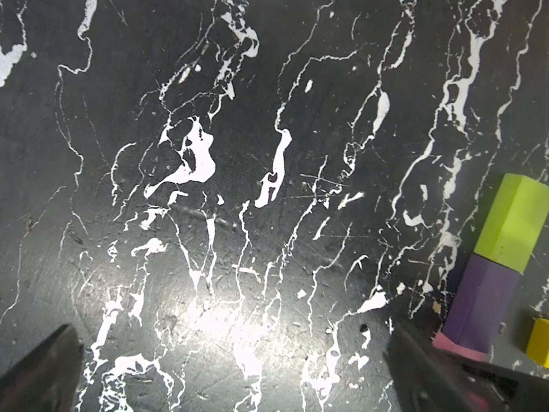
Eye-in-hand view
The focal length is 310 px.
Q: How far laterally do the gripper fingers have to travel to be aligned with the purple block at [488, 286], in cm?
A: right 17.6cm
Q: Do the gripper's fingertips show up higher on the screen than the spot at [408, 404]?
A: yes
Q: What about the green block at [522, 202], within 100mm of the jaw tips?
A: no
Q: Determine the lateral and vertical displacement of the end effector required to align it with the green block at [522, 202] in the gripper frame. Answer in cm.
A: right 19.8cm, then down 3.2cm
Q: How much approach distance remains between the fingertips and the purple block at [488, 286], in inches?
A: ~3.9in
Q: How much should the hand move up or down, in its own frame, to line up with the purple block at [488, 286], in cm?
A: down 8.3cm
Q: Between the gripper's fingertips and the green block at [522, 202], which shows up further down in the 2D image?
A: the gripper's fingertips
